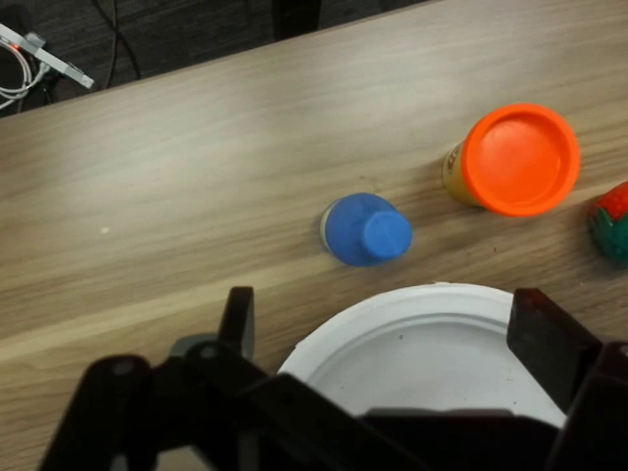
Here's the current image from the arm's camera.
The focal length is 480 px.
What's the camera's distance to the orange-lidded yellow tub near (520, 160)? Approx. 221 mm
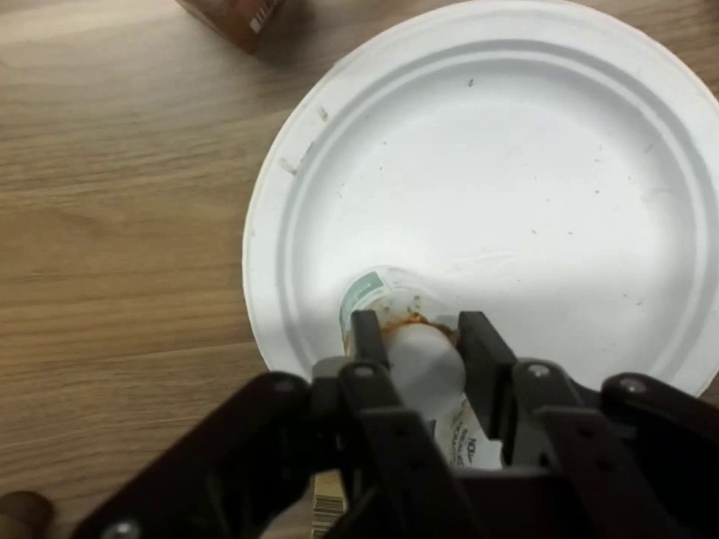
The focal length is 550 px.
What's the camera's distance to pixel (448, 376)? Approx. 164 mm
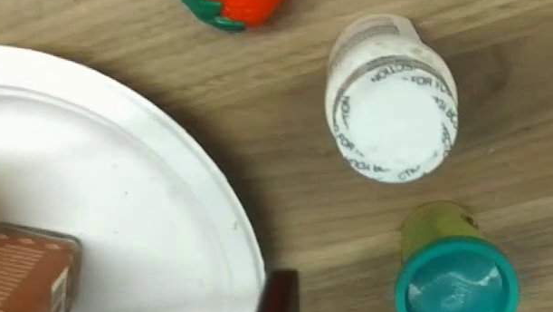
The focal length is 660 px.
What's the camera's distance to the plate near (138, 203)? Approx. 318 mm
